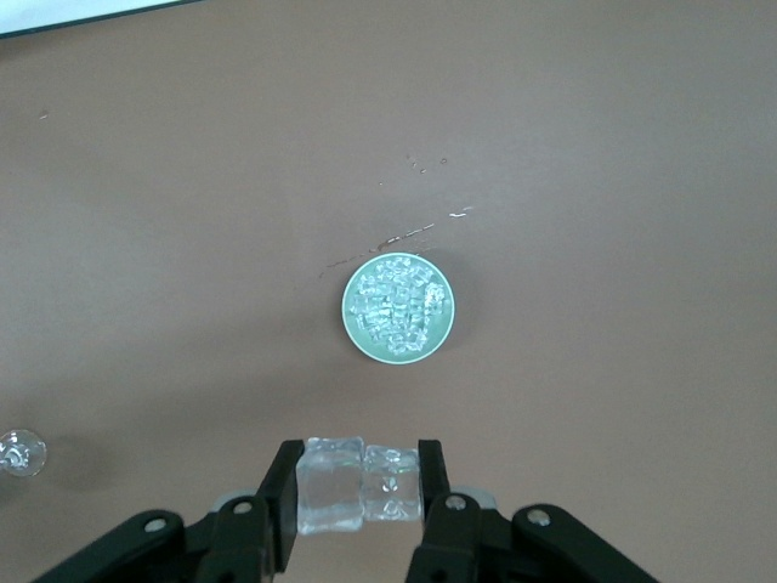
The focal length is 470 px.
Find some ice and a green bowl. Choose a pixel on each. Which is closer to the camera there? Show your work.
Ice: at (390, 479), depth ≈ 15.7 cm
Green bowl: at (441, 322), depth ≈ 57.6 cm
Depths: 15.7 < 57.6
Closer to the camera: ice
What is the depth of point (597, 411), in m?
0.626
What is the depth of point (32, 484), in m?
0.655
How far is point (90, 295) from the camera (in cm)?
62.3
